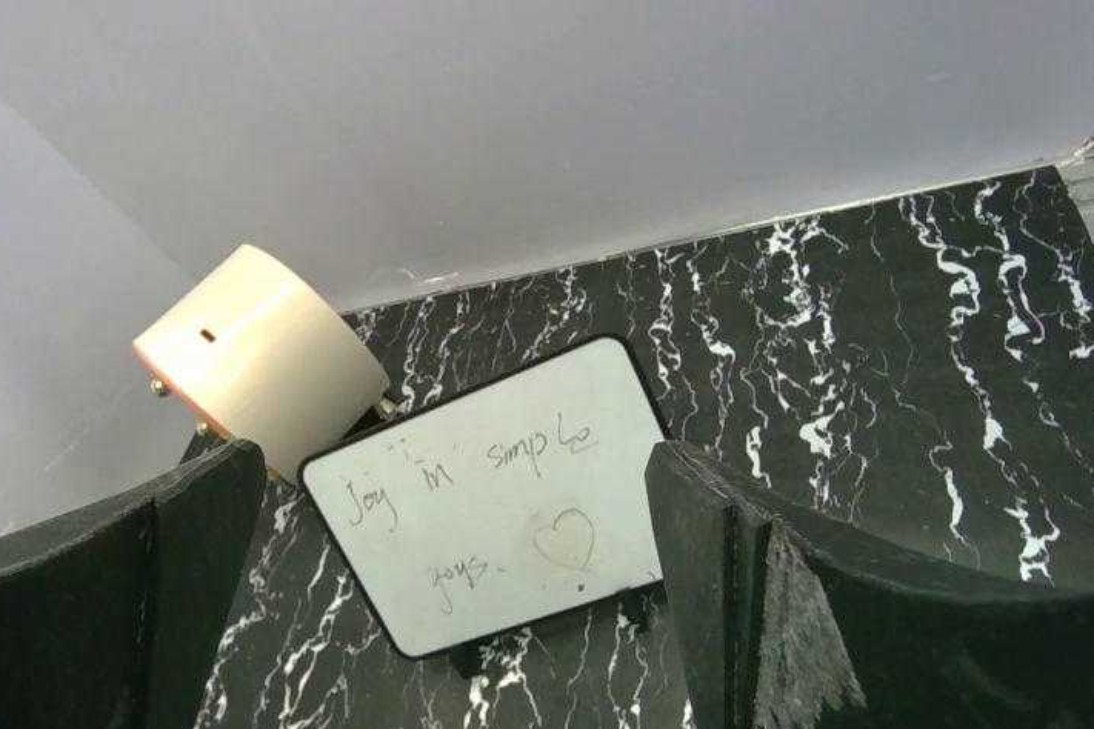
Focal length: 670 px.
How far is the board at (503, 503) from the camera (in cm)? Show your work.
Actual span ≈ 20.1 cm
Edges: (458, 395), (550, 614)
Span in pixels = √((550 - 458)² + (614 - 395)²) = 238 px
Distance from the camera = focal length × actual span / span in pixels = 670 × 20.1 / 238 = 56.6 cm
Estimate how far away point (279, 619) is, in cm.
71.9
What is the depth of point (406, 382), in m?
0.869
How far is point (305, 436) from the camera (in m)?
0.725
